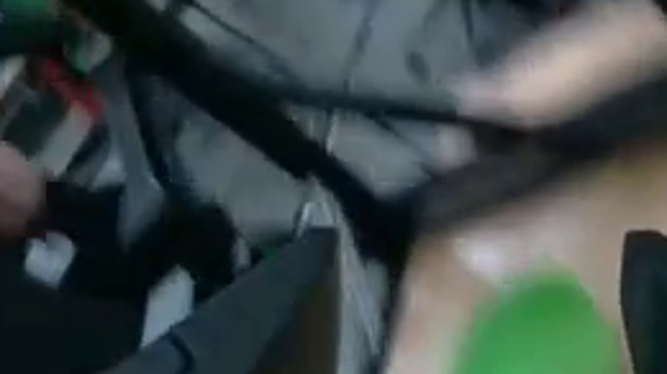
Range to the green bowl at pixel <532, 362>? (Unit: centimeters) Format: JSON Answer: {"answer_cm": 54.0}
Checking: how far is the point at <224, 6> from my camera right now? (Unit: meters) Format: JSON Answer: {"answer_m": 4.362}
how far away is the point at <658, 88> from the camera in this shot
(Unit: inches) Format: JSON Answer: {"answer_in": 22.7}
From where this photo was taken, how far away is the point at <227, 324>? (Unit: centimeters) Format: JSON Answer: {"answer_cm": 7.9}
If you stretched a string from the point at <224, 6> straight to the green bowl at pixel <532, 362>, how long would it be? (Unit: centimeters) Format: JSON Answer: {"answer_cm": 402.6}
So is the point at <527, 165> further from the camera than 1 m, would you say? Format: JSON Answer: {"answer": false}
